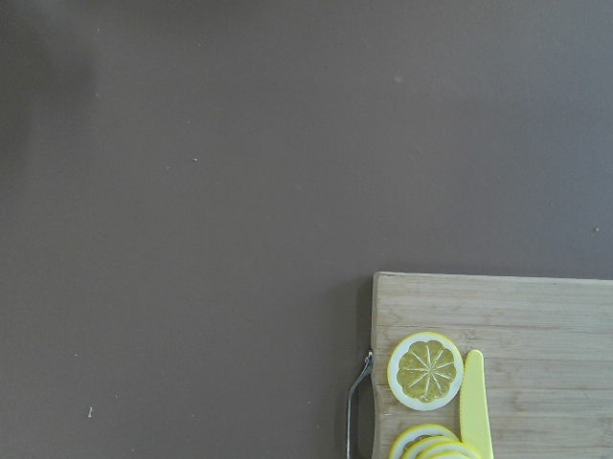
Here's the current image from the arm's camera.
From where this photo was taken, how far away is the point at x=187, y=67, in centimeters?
about 35.3 centimeters
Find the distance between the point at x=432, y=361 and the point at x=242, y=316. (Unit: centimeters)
about 14.8 centimeters
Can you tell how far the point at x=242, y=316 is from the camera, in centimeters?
about 34.7 centimeters
